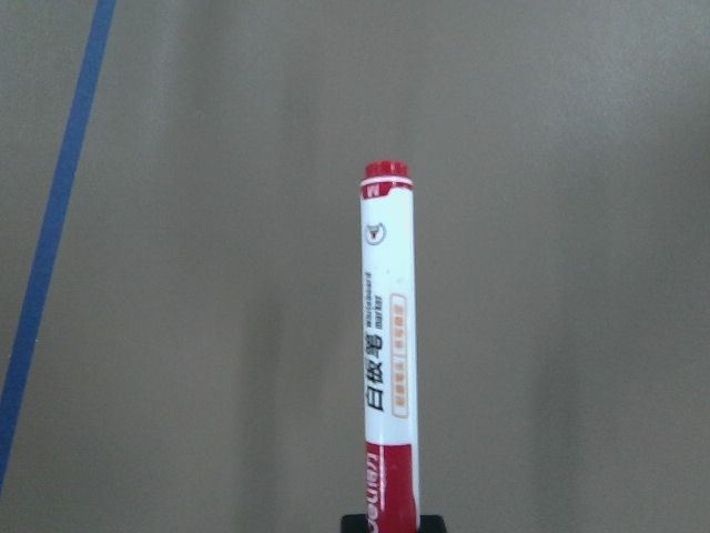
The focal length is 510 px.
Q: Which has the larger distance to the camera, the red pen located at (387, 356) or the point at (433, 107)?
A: The point at (433, 107).
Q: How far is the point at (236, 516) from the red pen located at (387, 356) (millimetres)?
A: 147 mm.
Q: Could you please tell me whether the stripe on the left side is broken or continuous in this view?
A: The stripe is continuous in this view.
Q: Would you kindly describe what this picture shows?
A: The picture shows a white and red whiteboard marker with Chinese and English printing against a plain greyish-brown surface, with a blue stripe on the left.
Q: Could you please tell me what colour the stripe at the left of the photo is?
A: The stripe is blue.
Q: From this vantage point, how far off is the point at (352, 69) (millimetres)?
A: 252 mm.
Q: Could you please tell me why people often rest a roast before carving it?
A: Resting a roast helps it keep more of its juices when it is carved.
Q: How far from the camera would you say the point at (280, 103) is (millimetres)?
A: 251 mm.
